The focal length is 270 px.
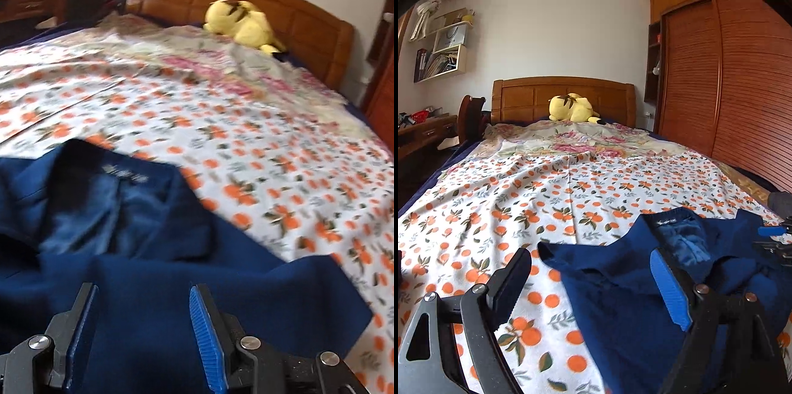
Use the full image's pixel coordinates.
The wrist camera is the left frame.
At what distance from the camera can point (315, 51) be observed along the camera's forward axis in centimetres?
135.4

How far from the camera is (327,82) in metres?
1.416

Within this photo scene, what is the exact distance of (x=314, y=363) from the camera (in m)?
0.068

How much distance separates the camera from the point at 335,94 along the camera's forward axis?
133.9cm

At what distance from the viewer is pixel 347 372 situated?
2.35 inches

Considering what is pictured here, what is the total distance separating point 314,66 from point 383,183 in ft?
3.780

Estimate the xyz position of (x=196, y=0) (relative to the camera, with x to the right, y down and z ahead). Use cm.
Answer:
(5.2, -118.0, 134.1)

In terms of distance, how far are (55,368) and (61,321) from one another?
0.068ft

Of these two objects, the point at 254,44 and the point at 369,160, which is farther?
the point at 254,44

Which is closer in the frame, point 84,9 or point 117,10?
point 84,9

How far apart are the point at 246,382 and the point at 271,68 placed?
4.393 feet

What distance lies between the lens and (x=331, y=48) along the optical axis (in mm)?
1327

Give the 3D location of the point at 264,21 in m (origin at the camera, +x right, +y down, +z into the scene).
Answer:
(0.384, -0.909, 1.189)

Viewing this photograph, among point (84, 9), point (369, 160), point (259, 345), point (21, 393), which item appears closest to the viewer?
point (21, 393)

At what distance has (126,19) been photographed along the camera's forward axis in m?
1.304

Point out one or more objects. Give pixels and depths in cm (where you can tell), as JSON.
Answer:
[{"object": "yellow plush toy", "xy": [242, 24], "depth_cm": 122.6}, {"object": "navy jacket", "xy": [22, 274]}]

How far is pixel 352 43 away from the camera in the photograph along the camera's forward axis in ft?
4.202
